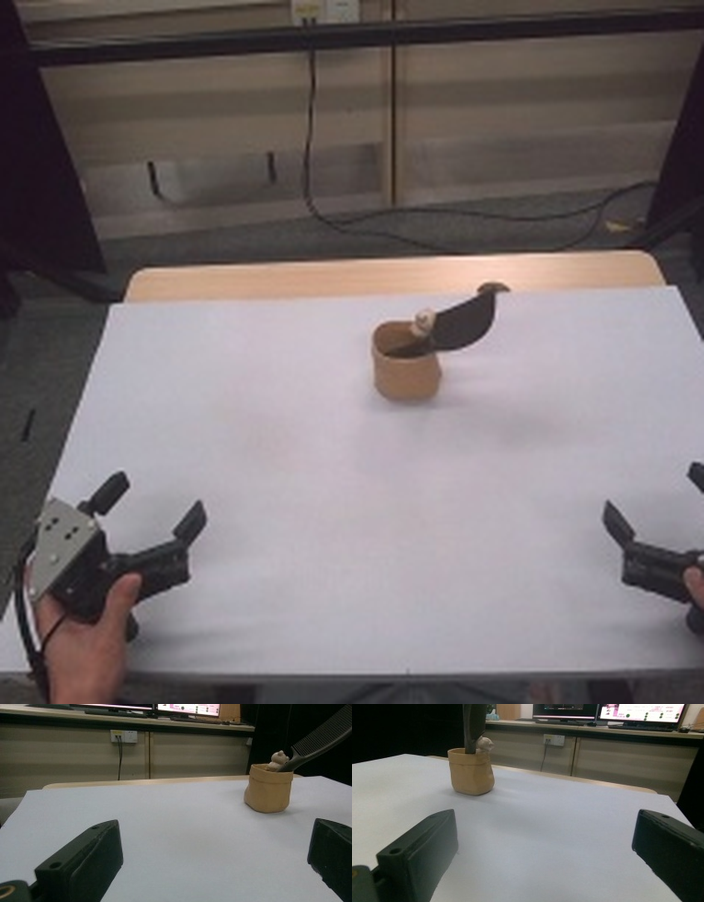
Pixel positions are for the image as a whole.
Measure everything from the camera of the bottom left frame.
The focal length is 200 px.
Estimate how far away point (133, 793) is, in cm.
39.6
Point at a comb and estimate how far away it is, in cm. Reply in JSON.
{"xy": [328, 732], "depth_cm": 32.2}
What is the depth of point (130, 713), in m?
1.556
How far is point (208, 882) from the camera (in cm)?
21.1
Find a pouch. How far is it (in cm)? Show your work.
Pixel: (268, 788)
Edges: (248, 784), (289, 794)
Size in pixels = √((289 - 248)² + (794 - 784)²) = 42 px
Real size ≈ 7.7 cm
Distance = focal length × real size / size in pixels = 200 × 7.7 / 42 = 36.7 cm
